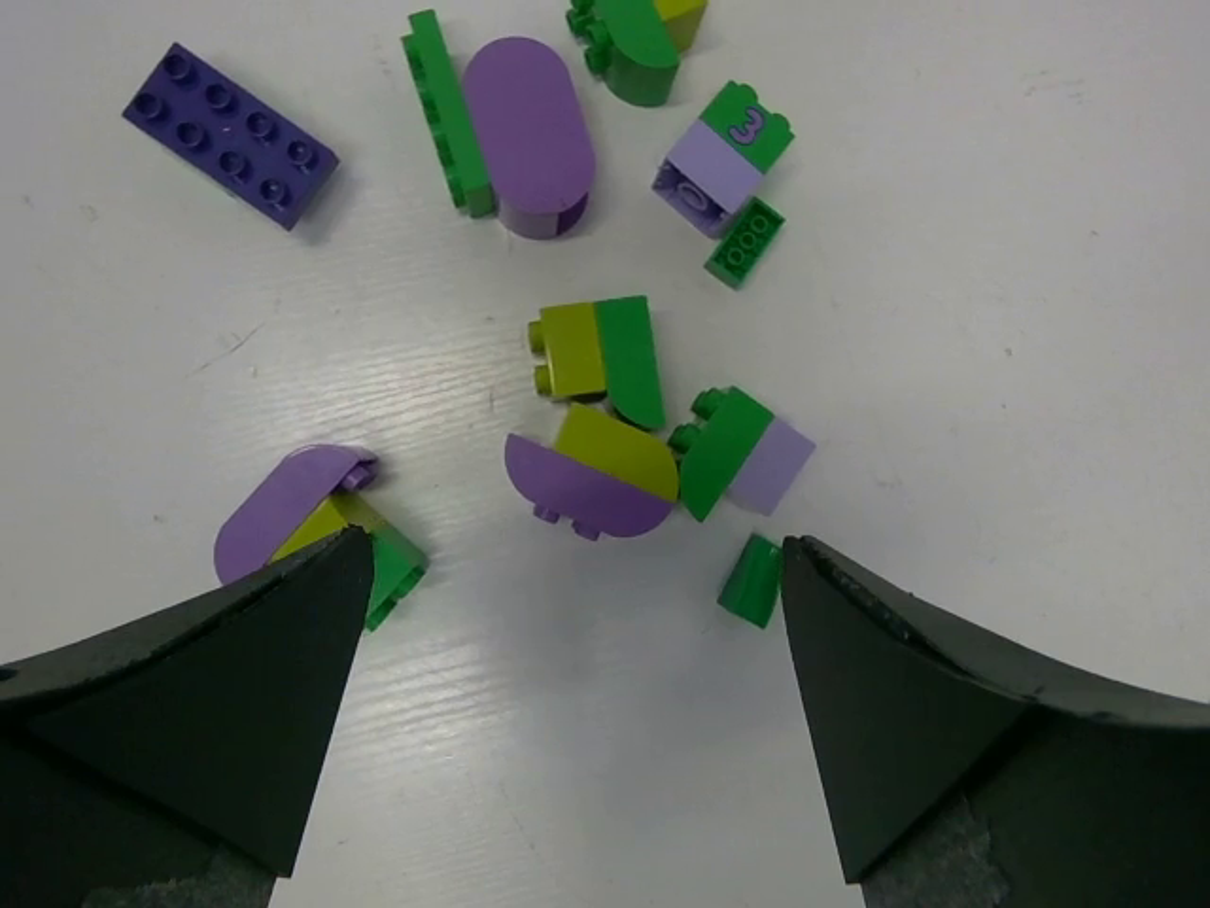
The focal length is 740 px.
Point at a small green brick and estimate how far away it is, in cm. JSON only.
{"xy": [755, 581], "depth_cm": 28.4}
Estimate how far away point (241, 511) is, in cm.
24.9
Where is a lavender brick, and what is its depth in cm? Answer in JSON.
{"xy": [719, 154], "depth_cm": 26.3}
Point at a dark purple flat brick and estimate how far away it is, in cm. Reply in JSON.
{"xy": [233, 133], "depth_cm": 24.9}
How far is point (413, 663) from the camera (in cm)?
28.5
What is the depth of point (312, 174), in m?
0.253
